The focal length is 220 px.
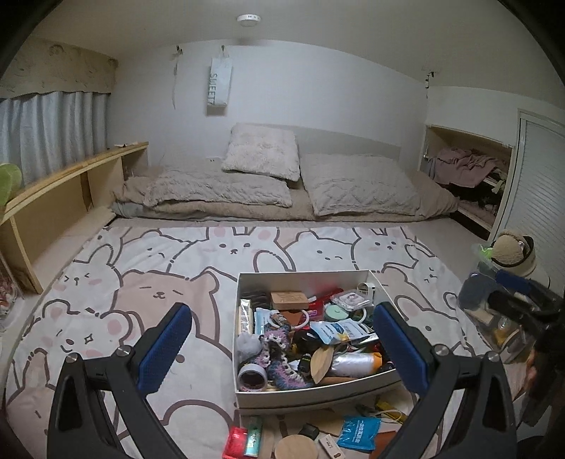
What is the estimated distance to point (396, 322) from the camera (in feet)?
0.277

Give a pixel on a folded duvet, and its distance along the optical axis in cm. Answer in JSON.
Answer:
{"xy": [268, 191], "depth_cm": 96.1}

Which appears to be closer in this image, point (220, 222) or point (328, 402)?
point (328, 402)

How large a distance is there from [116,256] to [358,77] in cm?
158.3

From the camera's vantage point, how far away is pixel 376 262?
71.4cm

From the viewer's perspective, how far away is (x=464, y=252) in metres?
0.770

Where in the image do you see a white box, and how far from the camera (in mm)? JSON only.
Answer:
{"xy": [317, 395], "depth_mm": 250}

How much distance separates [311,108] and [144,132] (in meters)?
1.040

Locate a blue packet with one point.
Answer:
[358, 433]

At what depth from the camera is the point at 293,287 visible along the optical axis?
18.70 inches

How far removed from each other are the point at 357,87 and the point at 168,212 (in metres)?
1.311

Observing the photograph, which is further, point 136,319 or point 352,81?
point 352,81

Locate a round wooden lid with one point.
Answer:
[295,447]

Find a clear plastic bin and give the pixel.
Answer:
(494, 318)

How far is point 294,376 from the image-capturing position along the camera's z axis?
276mm

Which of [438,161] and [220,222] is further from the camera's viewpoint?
[438,161]

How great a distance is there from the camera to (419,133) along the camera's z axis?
1257 mm

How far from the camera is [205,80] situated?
93.5 centimetres

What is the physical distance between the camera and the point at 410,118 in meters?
1.190

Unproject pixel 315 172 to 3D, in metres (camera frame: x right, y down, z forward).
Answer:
(0.185, -0.367, 1.089)

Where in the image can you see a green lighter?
[254,440]

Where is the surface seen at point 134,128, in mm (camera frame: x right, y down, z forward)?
(-912, -708, 989)

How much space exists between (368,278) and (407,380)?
0.448 metres
